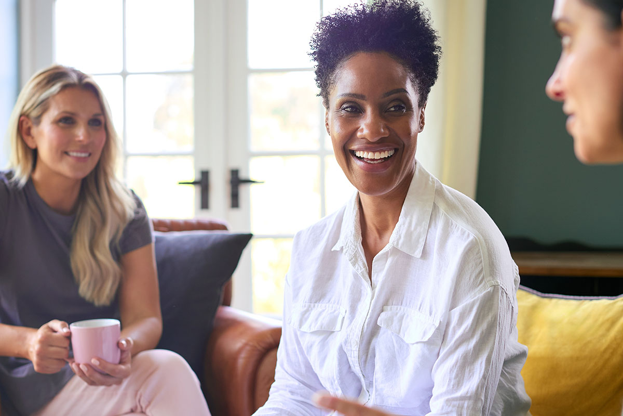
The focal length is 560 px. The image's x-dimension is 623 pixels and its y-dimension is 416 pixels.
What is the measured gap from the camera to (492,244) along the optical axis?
0.99 metres

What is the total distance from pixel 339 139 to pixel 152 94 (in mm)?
1917

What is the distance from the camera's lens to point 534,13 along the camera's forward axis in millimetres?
2477

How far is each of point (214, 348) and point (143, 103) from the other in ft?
5.07

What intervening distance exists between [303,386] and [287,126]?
1705 millimetres

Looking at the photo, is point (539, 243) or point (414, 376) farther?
point (539, 243)

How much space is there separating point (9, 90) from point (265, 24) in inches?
49.7

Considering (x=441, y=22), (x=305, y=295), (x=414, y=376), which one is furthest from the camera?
(x=441, y=22)

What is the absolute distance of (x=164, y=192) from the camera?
2.79 m

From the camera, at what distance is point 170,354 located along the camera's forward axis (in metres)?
1.48

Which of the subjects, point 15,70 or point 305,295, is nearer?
point 305,295

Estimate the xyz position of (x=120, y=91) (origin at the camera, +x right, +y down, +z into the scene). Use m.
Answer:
(-0.95, -0.58, 2.81)

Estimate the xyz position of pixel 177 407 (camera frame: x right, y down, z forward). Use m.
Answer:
(-0.33, 0.50, 1.40)

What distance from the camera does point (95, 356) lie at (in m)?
1.28

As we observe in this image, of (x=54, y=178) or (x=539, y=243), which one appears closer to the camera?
(x=54, y=178)

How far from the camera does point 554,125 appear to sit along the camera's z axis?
2.48 meters

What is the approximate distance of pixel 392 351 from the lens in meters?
1.07

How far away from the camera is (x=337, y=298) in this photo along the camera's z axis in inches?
46.4

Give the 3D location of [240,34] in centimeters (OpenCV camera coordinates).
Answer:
(-35, -84, 274)

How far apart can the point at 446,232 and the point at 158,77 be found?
6.96ft

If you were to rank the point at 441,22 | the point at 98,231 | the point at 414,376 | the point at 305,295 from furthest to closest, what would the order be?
the point at 441,22 > the point at 98,231 > the point at 305,295 > the point at 414,376

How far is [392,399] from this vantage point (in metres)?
1.06

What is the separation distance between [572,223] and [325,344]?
5.69 ft
